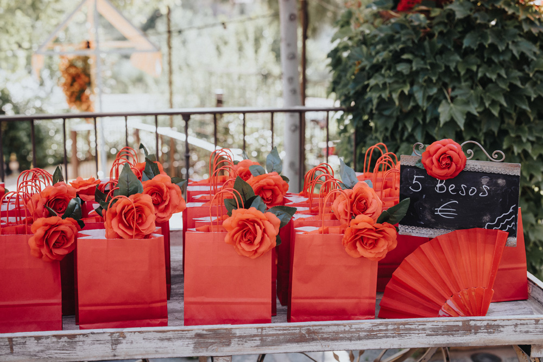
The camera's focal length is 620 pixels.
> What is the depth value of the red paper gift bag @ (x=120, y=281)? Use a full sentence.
The red paper gift bag @ (x=120, y=281) has a depth from the camera of 1.27 meters.
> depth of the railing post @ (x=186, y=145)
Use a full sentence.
The range from the camera to the railing post @ (x=186, y=145) is 2.50 meters.
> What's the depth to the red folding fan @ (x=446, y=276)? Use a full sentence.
The camera is separated from the red folding fan @ (x=446, y=276) by 1.36 meters.
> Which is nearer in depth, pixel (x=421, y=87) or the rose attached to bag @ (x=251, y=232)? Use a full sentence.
Measured from the camera, the closer of pixel (x=421, y=87) and the rose attached to bag @ (x=251, y=232) is the rose attached to bag @ (x=251, y=232).
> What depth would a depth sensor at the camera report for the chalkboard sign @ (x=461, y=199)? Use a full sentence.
Relative to the camera, the chalkboard sign @ (x=461, y=199) sits at a depth of 1.40 meters.
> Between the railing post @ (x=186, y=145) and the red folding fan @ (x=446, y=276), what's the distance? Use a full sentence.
The actual distance between the railing post @ (x=186, y=145) and the red folding fan @ (x=446, y=276) is close to 1.40 meters.
